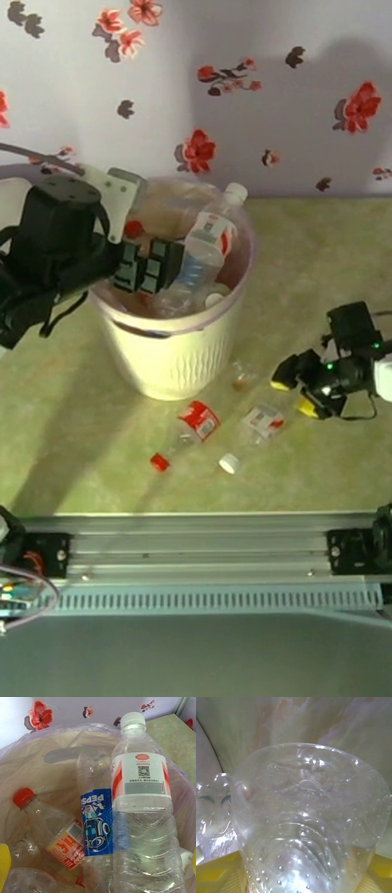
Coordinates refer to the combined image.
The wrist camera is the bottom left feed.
| the white cap at (x=133, y=719) fingertip range | 180 mm |
| the blue-label bottle at (x=96, y=822) separation from fingertips | 128 mm |
| the red-cap bottle at (x=53, y=831) sideways correction | 65 mm to the left |
